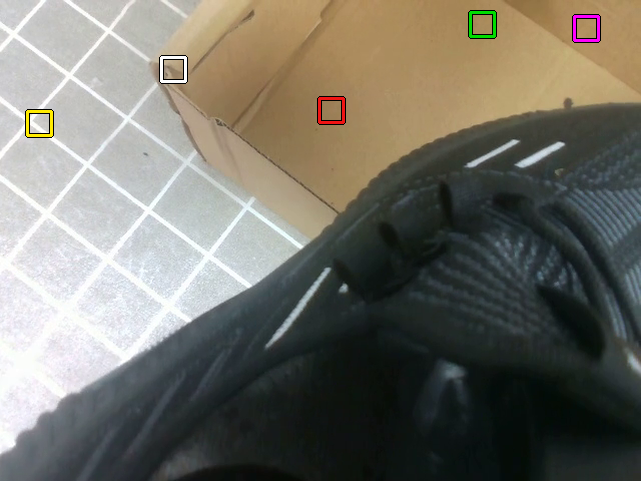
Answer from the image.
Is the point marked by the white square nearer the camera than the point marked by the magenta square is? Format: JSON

{"result": true}

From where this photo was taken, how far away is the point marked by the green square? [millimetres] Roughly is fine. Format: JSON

{"result_mm": 398}

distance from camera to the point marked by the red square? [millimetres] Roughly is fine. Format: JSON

{"result_mm": 387}

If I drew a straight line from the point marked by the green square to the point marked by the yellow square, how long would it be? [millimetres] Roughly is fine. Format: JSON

{"result_mm": 294}

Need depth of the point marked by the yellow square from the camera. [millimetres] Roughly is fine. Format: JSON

{"result_mm": 390}

